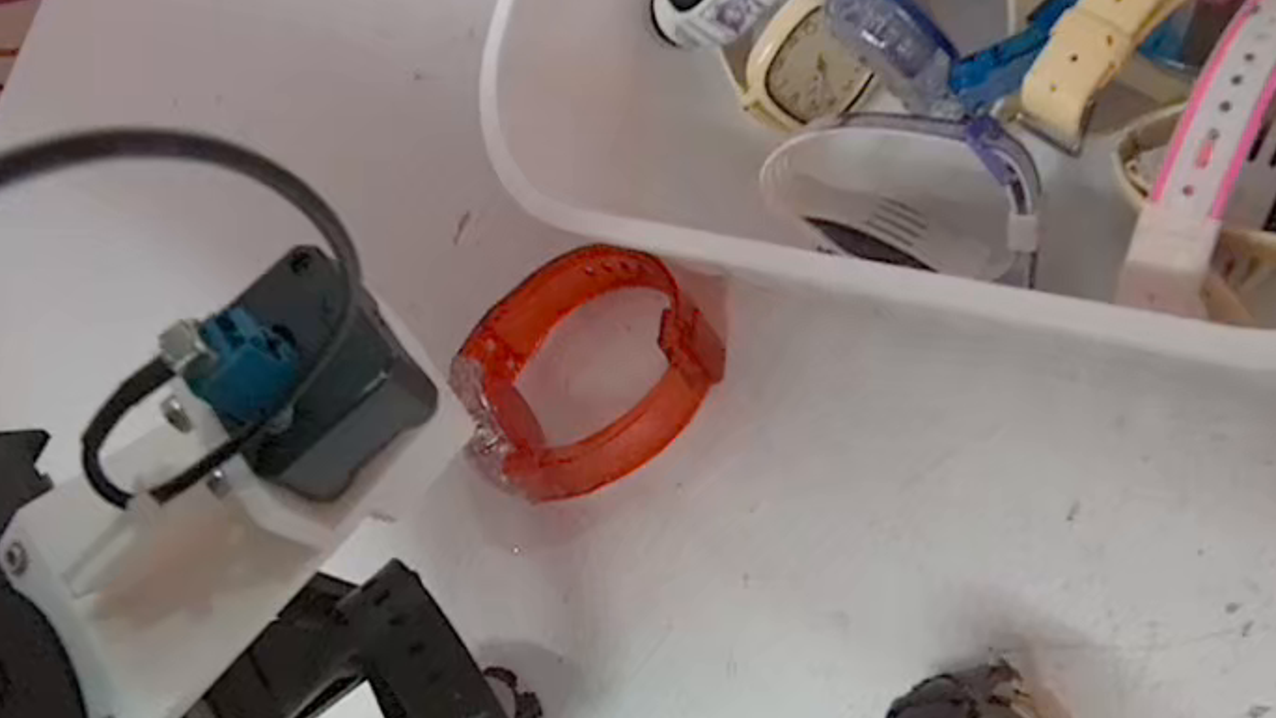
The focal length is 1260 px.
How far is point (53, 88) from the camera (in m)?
0.581
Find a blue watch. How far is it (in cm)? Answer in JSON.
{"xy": [883, 23], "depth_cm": 30.2}
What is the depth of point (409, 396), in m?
0.234
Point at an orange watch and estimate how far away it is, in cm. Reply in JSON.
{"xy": [547, 472], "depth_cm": 35.4}
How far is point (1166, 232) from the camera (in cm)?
26.1
